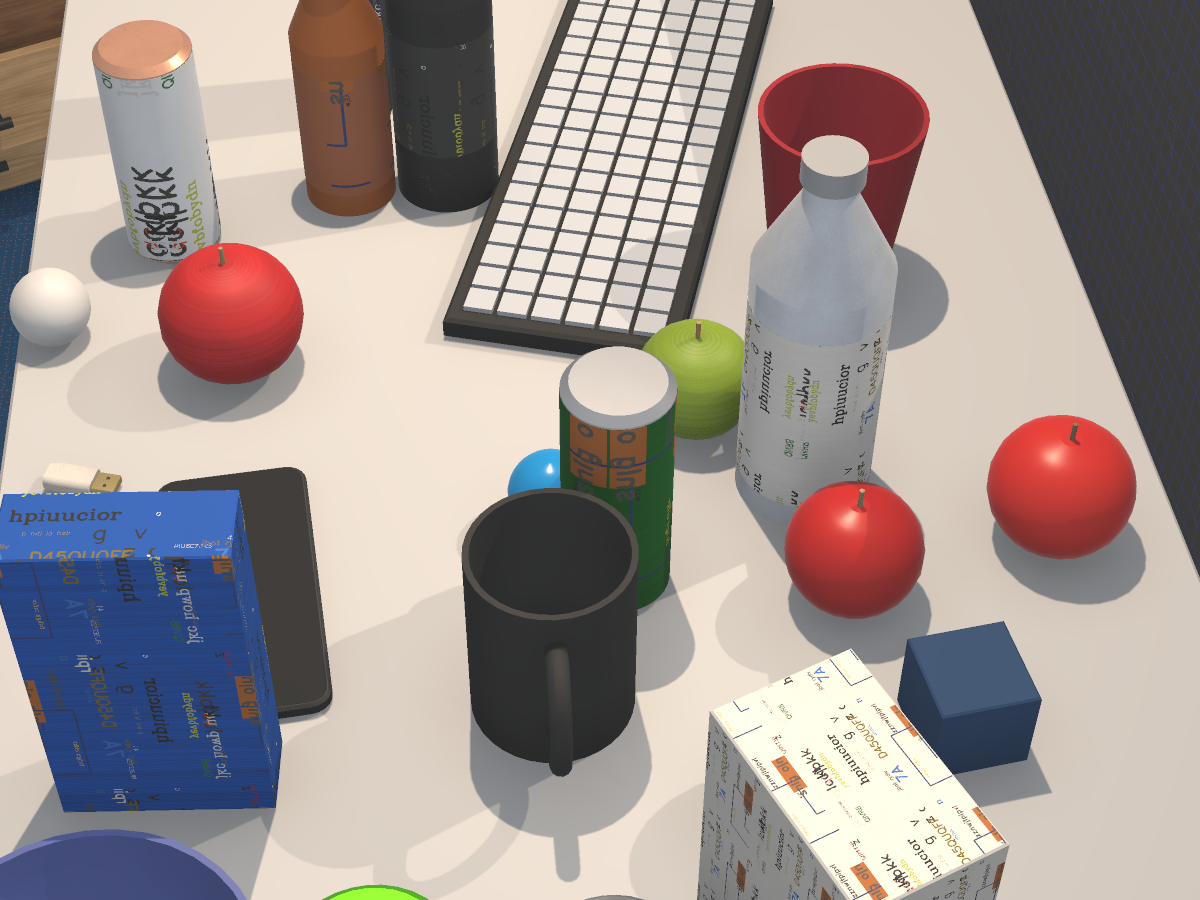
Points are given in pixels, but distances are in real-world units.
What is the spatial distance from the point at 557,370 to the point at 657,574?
17.6 cm

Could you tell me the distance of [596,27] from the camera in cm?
134.1

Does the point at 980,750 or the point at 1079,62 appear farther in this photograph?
the point at 1079,62

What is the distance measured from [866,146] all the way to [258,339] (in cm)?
35.4

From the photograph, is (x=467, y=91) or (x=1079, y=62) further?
(x=1079, y=62)

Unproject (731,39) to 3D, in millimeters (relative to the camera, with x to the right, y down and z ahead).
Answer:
(83, -260, 1328)

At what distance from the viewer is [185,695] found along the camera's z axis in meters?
0.877

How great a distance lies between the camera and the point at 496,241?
1.188 meters

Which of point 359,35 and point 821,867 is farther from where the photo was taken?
point 359,35

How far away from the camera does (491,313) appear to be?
114.8 cm

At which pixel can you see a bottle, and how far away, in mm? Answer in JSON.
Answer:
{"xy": [814, 337], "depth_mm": 966}

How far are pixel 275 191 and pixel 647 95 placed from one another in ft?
0.769

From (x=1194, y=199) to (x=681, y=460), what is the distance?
1.155ft

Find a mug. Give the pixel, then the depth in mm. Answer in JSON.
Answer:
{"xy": [551, 653], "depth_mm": 887}

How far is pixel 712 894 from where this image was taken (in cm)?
82.0

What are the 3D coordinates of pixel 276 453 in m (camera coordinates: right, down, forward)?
(-0.168, 0.002, 1.093)

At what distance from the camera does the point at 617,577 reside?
3.121 feet

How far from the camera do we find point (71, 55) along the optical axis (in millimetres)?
1343

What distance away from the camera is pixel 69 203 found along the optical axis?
48.71 inches
